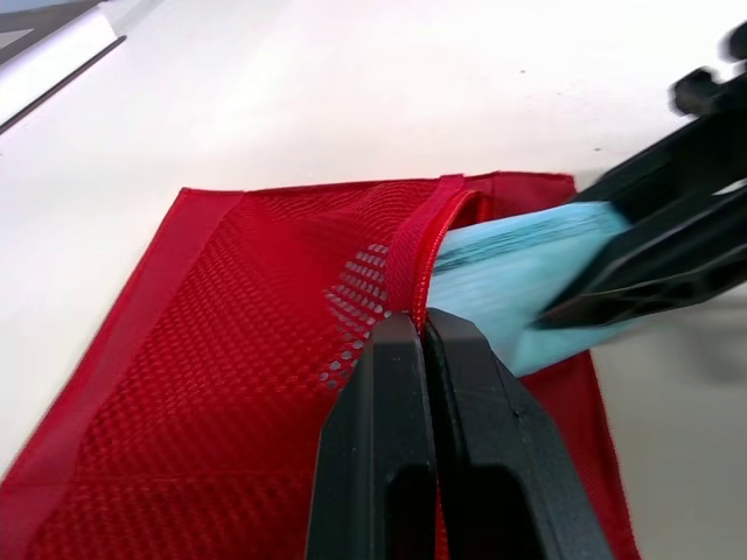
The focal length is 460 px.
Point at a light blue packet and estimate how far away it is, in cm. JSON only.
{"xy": [498, 271], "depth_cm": 12.3}
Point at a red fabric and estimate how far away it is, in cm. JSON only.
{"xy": [172, 449], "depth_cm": 14.0}
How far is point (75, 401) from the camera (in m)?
0.17
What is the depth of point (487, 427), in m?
0.06
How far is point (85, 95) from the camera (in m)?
0.41
